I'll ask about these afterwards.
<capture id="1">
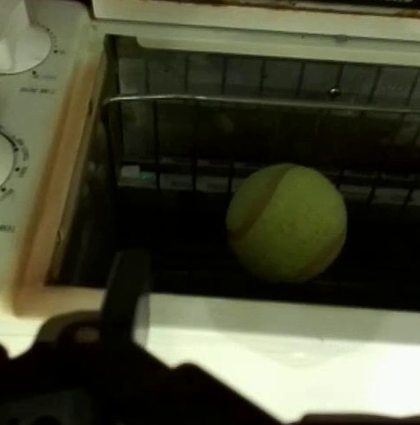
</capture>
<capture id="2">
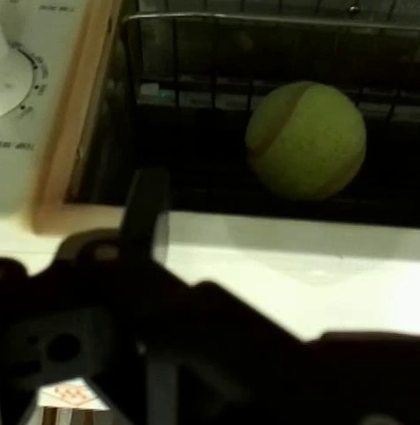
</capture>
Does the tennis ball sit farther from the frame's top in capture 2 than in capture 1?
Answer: no
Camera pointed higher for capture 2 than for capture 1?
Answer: no
